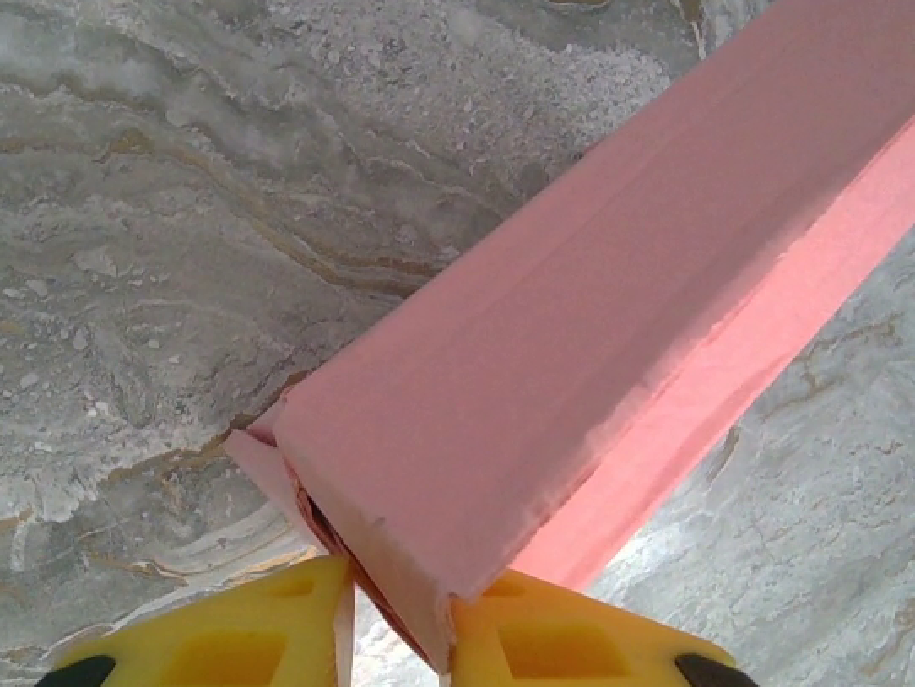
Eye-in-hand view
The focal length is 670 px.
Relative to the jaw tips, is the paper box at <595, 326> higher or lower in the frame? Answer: higher
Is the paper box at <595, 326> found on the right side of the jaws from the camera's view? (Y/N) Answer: Y
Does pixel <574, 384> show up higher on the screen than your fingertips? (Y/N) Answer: Y
